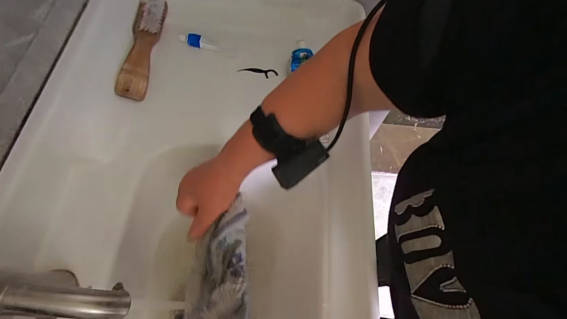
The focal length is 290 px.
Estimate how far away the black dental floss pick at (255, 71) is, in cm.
52.2
